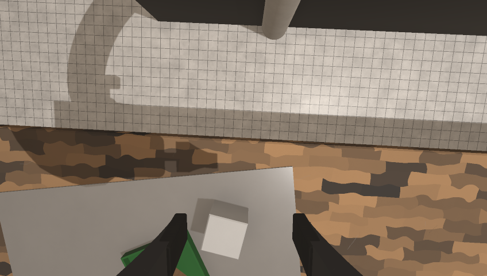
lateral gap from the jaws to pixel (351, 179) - 0.13 meters right
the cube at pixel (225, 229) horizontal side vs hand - Left
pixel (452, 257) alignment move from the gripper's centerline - 0.26 meters right, then 0.11 meters down
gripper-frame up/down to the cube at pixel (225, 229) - 0.06 meters down
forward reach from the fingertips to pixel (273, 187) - 0.14 meters
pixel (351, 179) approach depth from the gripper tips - 0.14 meters
